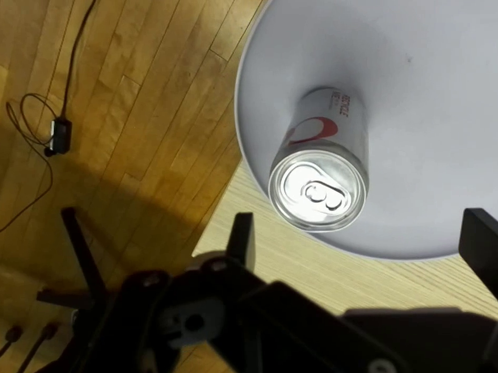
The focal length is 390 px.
the silver cylindrical metal can width (real) ... 5.2 cm
the silver cylindrical metal can depth ... 21.0 cm
direct distance the silver cylindrical metal can at <318, 180>–the plate at <482, 75> ... 14.9 cm
camera-to-plate distance ... 26.6 cm
